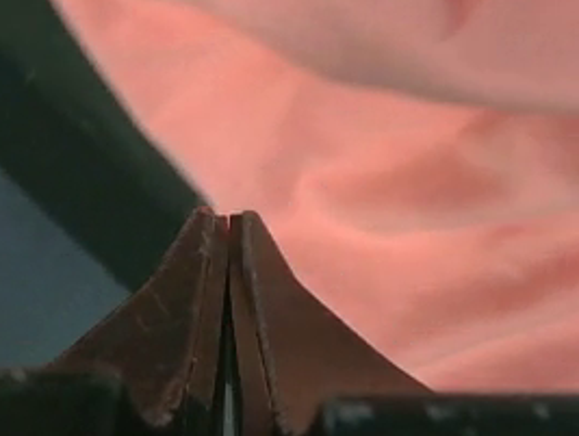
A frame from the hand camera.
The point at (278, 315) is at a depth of 0.094 m.
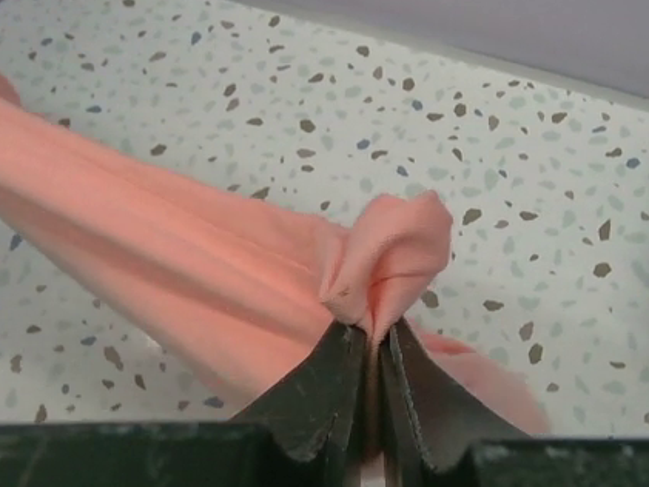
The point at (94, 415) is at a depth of 0.587 m.
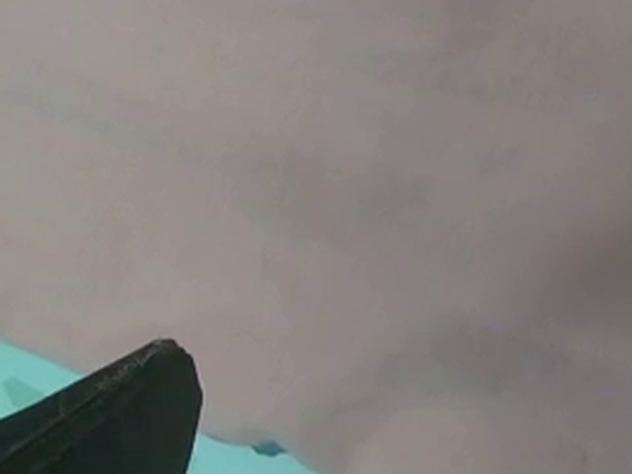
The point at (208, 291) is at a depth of 0.243 m.
